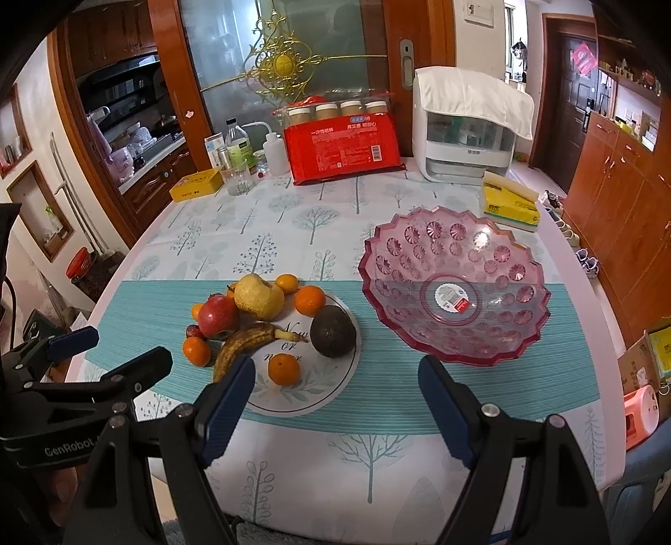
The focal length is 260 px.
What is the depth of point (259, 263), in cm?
45.3
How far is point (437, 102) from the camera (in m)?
0.394
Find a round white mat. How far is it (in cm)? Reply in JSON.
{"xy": [336, 390], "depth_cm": 29.6}
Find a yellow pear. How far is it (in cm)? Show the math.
Location: (259, 296)
Edge pixels: (251, 314), (266, 281)
Span in pixels = √((266 - 251)² + (314 - 281)²) = 36 px
True span ≈ 4.9 cm
Distance from the camera = focal length · true span / span in pixels = 260 · 4.9 / 36 = 35.4 cm
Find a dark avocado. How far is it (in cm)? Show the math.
Location: (334, 331)
Edge pixels: (311, 342), (352, 322)
Span in pixels = √((352 - 311)² + (342 - 322)²) = 46 px
True span ≈ 5.4 cm
Distance from the camera = focal length · true span / span in pixels = 260 · 5.4 / 46 = 30.5 cm
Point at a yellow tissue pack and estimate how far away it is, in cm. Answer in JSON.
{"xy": [510, 206], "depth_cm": 41.8}
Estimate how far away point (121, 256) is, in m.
1.190
